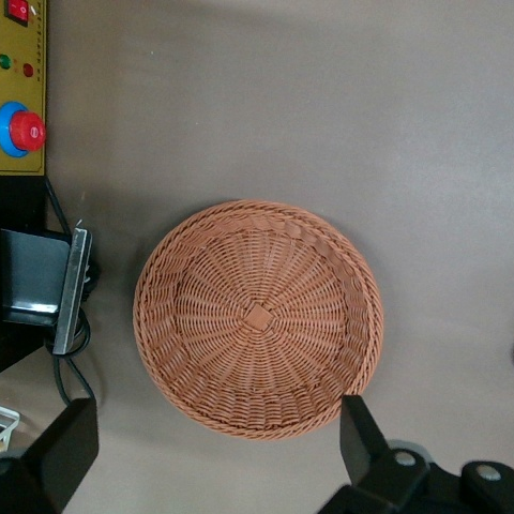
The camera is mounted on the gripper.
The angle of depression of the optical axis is 76 deg.
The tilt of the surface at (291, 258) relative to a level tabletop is 2 deg.
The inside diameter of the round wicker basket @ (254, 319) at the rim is 272mm.
